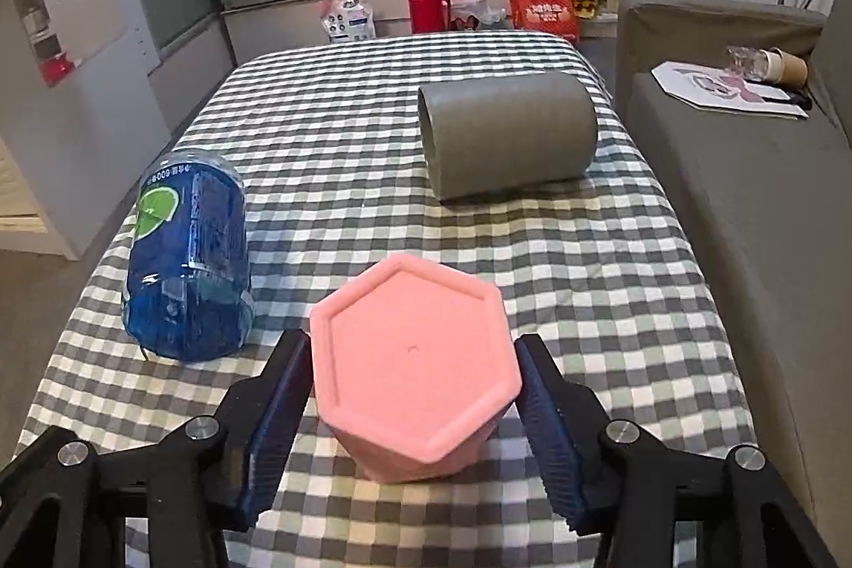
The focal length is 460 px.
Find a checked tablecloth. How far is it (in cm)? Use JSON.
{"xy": [487, 258], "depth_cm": 25.1}
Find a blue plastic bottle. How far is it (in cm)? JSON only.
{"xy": [190, 258], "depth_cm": 18.7}
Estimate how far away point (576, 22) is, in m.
1.572
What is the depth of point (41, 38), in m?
0.847
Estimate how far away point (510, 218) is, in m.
0.269
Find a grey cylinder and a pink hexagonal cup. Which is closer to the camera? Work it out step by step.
Grey cylinder: pixel (506, 143), depth ~ 25.1 cm
Pink hexagonal cup: pixel (417, 370), depth ~ 9.9 cm
Comparison: 9.9 < 25.1
Closer to the camera: pink hexagonal cup
